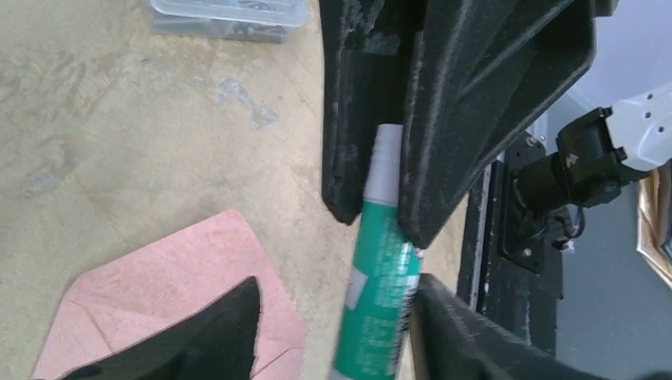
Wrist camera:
The point at [574, 155] and the point at [365, 330] differ in depth, and the closer of them is the point at [365, 330].
The camera is separated from the point at [242, 128] by 39.4cm.
The point at [447, 343] and the point at [245, 188] differ in depth, and the closer of them is the point at [447, 343].
A string stretched from the point at [447, 343] to the point at [365, 330] would measure 3.2cm.
A string stretched from the point at [493, 18] to the point at [354, 357] would measure 9.0cm.
